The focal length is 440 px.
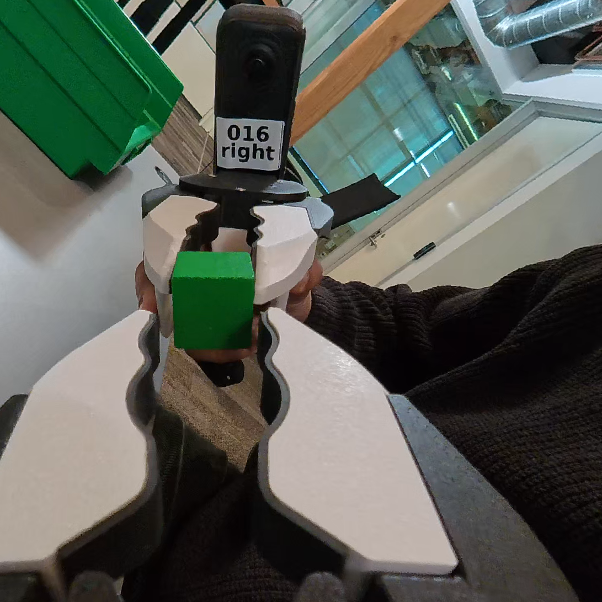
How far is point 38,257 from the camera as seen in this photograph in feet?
0.835

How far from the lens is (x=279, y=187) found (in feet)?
0.852

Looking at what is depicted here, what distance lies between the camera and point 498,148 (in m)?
4.042

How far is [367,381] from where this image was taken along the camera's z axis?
0.099m

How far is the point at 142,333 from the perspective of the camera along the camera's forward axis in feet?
0.353

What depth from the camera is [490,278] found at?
3293 mm

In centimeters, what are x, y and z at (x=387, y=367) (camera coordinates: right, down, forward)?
(7.4, 6.4, 42.6)

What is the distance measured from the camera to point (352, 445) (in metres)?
0.082

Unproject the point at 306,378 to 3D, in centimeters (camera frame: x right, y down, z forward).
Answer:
(0.0, 1.8, 9.8)

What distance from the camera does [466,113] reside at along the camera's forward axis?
526.3 cm

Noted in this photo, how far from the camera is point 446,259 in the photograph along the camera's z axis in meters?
3.217
